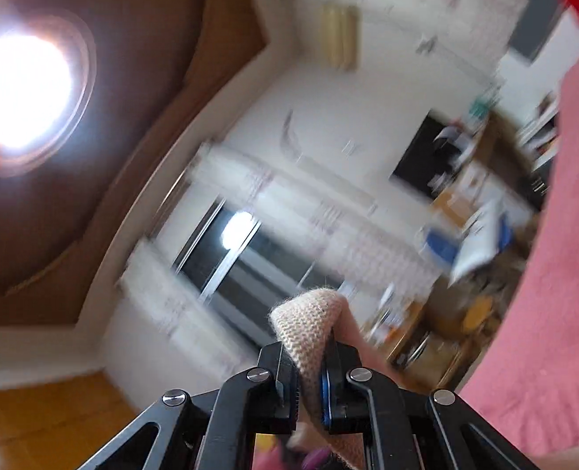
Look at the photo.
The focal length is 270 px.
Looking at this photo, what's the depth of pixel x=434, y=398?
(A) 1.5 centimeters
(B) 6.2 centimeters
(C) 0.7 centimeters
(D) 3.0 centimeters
B
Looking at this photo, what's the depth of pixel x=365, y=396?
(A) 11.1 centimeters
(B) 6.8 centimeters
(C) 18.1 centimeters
B
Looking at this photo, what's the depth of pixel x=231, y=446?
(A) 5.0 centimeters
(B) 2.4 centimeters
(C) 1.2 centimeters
A
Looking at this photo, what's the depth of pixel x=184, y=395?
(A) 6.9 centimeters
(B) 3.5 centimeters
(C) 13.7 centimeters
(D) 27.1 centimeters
A
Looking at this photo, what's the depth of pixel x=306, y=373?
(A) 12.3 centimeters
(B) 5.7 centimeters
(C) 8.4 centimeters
C
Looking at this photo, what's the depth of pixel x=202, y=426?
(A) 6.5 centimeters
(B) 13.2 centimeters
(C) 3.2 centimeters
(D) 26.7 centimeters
A
